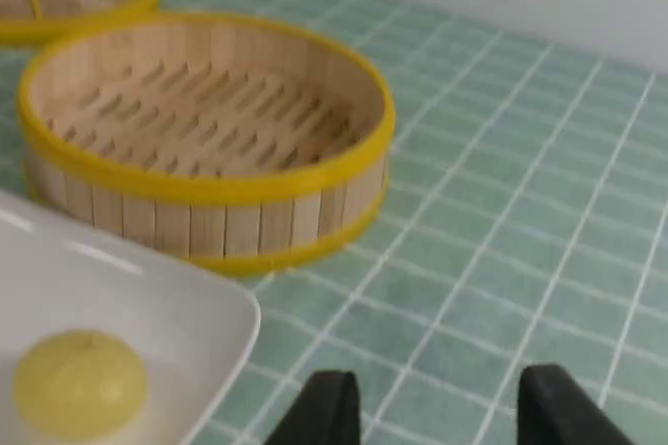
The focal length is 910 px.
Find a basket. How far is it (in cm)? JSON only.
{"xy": [208, 118], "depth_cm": 60.4}
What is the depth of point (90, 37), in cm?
60.3
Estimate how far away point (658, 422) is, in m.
0.46
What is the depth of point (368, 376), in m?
0.46
